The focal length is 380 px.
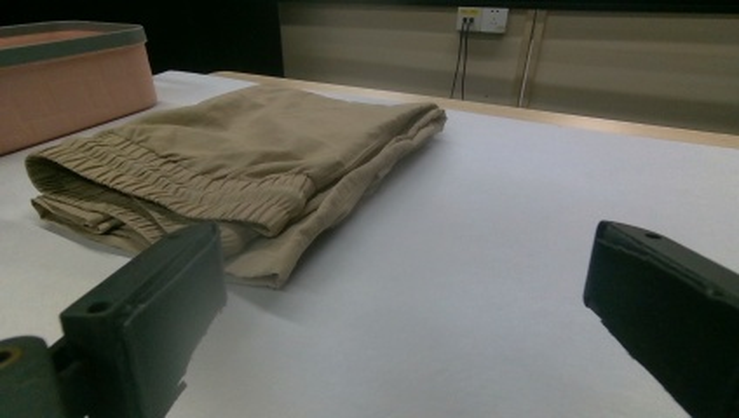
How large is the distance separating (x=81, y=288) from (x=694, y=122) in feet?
5.409

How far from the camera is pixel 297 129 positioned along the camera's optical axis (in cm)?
31.7

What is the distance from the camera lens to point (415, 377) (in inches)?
6.30

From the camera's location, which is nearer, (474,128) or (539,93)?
(474,128)

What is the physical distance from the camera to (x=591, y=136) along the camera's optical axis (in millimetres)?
362

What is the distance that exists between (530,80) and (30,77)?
1.427m

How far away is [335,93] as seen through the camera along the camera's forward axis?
1.812ft

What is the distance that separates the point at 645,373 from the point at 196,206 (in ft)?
0.796

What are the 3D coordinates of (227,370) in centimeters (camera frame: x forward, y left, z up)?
(16.5, 6.2, -7.1)

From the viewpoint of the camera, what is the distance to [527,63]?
136.0 cm

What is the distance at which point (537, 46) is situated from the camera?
4.342 feet

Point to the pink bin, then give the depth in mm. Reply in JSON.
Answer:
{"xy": [68, 74], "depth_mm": 377}

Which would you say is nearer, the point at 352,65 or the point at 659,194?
the point at 659,194

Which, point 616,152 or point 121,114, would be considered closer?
point 616,152

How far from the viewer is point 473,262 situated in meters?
0.219

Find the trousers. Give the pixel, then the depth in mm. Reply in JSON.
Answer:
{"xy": [236, 157], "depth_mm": 278}

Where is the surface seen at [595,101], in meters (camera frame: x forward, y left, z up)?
(1.338, -0.805, 0.380)

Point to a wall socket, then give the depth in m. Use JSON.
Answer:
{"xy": [481, 20], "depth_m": 1.328}

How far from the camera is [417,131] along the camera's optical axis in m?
0.317

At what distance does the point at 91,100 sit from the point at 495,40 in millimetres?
1308
